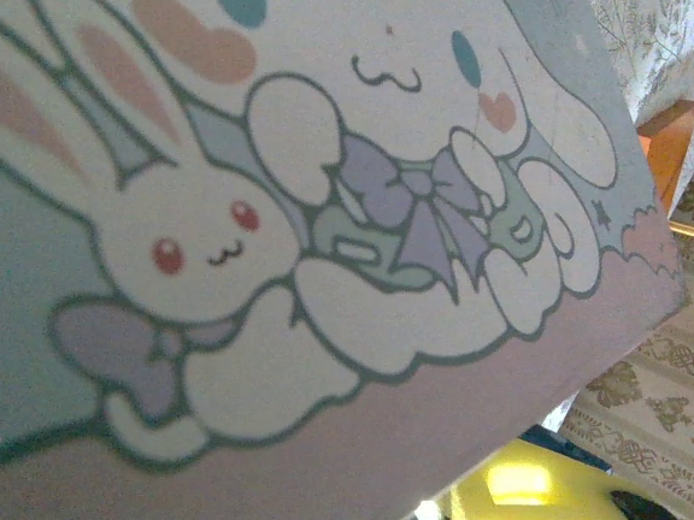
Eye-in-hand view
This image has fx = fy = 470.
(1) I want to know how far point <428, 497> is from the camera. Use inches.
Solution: 2.2 inches
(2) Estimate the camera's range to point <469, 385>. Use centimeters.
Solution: 6.1 centimeters
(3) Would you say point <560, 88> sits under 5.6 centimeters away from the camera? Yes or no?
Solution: No
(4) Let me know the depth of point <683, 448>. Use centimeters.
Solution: 56.1 centimeters
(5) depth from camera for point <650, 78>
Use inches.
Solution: 15.5 inches
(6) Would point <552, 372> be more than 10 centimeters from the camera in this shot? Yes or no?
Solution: No
